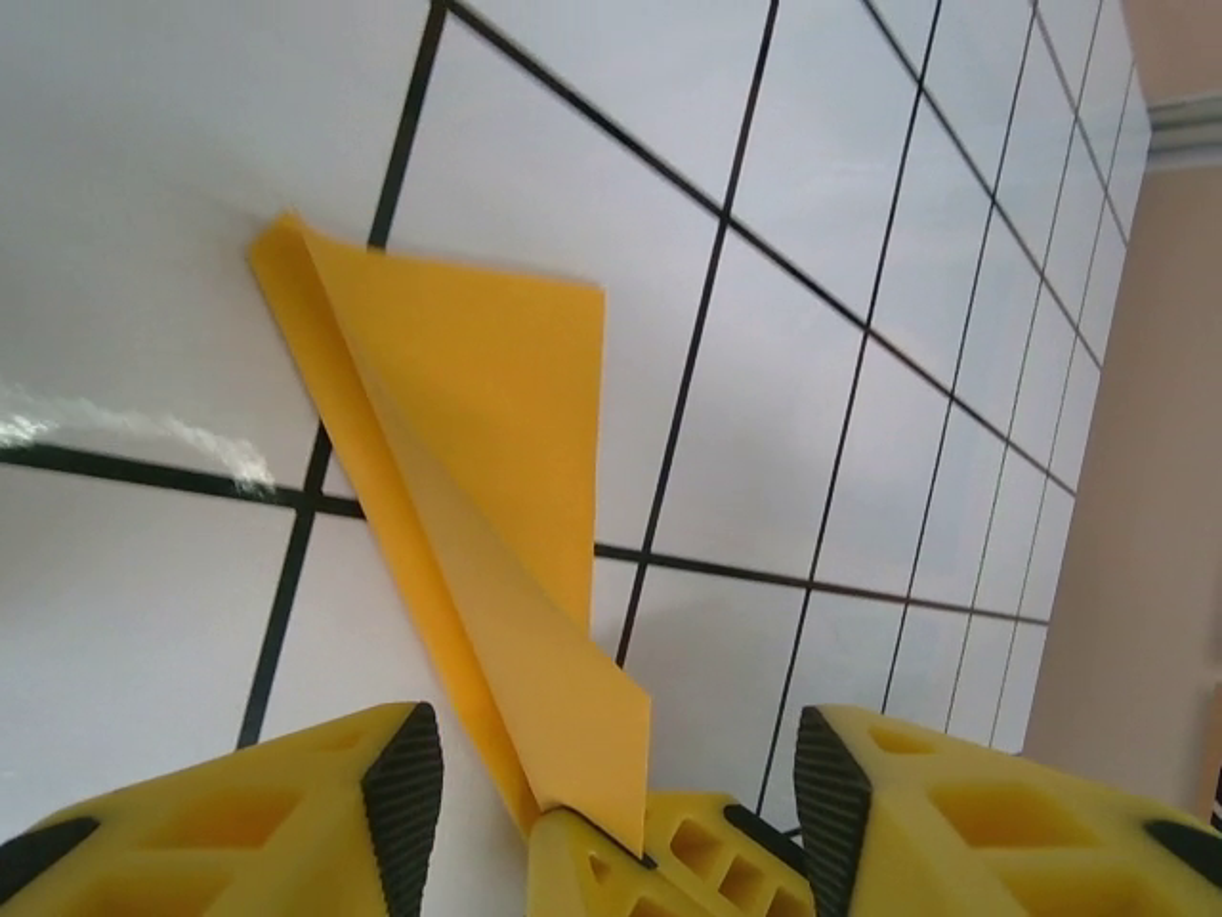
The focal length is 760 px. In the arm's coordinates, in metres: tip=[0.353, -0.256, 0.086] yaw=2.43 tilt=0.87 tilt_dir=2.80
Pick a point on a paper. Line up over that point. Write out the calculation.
Paper: pixel (451, 373)
Spot straight below the gripper: (323, 594)
Offset right in the picture ≈ 0.030 m
Offset up in the picture ≈ 0.040 m
Picture right, in the arm's axes = (cos(yaw), sin(yaw)) = (cos(2.43), sin(2.43)) = (-0.757, 0.653)
Picture up, in the arm's axes = (-sin(yaw), cos(yaw)) = (-0.653, -0.757)
Move = offset right · picture right + offset up · picture up = 0.030 · (-0.757, 0.653) + 0.040 · (-0.653, -0.757) = (-0.049, -0.011) m
Goal = tip + move = (0.353, -0.256) + (-0.049, -0.011) = (0.304, -0.267) m
Length of the move = √((-0.049)² + (-0.011)²) = 0.050 m
Lined up already (within 0.02 m)? 0.050 ≥ 0.02, so no
